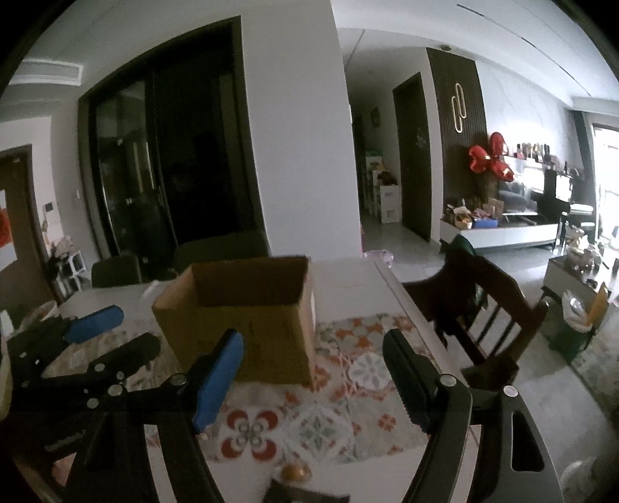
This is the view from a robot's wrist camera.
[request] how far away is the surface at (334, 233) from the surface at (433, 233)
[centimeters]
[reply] 162.6 cm
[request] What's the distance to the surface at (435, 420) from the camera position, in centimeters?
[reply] 5.9 cm
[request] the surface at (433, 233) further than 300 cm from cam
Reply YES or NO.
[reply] NO
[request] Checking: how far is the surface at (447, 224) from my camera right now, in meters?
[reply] 2.064 m
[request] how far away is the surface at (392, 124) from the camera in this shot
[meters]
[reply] 2.978 m
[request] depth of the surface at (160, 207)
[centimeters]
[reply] 144.7 cm
